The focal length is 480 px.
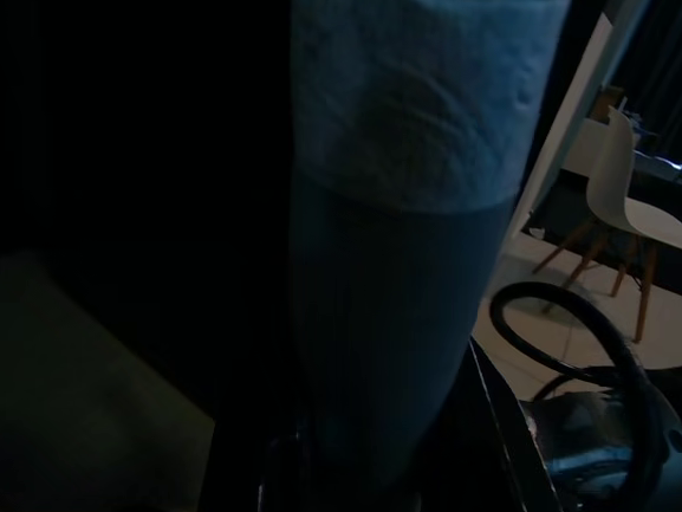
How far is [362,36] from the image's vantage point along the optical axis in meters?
0.054

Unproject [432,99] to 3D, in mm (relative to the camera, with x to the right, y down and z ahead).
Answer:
(10, -17, 51)

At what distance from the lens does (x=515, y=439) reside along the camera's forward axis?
63mm

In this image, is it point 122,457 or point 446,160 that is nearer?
point 446,160

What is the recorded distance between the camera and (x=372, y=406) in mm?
63

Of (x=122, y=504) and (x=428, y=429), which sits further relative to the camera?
(x=122, y=504)

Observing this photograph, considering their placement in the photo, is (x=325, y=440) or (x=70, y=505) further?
(x=70, y=505)

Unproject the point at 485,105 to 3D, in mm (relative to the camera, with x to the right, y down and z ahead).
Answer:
(16, -17, 53)

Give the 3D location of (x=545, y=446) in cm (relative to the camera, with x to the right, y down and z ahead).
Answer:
(9.0, 8.4, 21.2)

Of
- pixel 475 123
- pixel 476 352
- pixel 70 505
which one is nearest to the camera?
pixel 475 123

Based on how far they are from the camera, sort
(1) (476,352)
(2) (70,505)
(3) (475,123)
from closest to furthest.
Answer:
(3) (475,123) < (1) (476,352) < (2) (70,505)

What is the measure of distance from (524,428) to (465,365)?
0.037ft

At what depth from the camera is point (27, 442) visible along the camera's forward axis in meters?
0.866

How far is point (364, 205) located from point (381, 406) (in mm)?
26

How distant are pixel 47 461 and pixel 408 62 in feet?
3.417

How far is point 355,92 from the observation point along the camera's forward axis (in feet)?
0.177

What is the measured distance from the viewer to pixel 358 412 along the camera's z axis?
0.065 meters

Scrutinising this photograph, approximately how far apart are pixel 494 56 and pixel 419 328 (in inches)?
1.28

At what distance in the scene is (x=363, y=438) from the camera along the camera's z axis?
6.7 centimetres

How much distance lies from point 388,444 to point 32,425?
1.055 metres

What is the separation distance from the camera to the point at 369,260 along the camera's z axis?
0.190 ft

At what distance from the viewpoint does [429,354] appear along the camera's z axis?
0.193 ft

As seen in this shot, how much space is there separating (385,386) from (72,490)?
0.990 m
